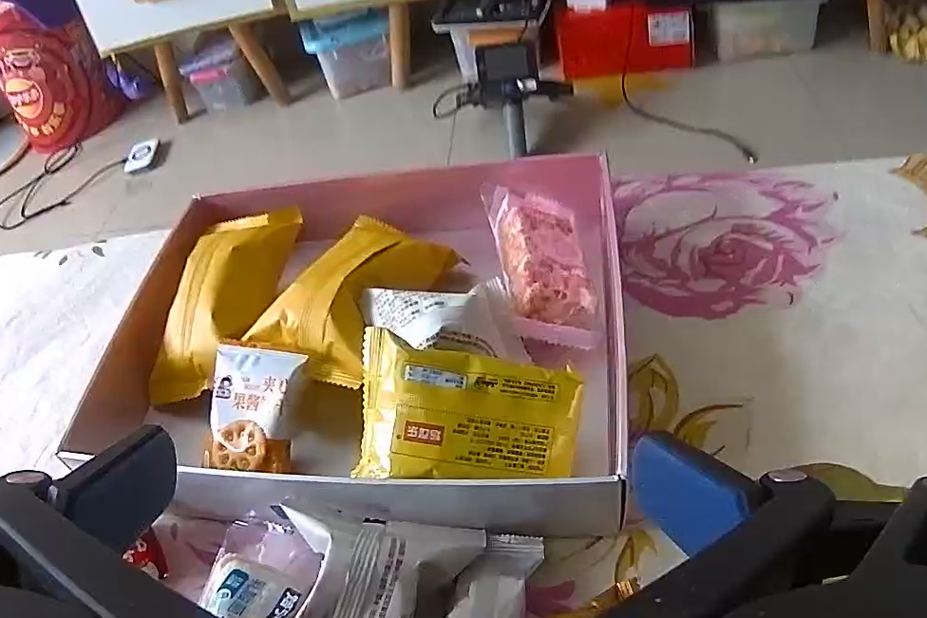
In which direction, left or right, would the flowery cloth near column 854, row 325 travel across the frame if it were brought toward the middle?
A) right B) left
B
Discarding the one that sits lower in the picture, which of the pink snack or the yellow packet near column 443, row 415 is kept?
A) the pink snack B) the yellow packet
A
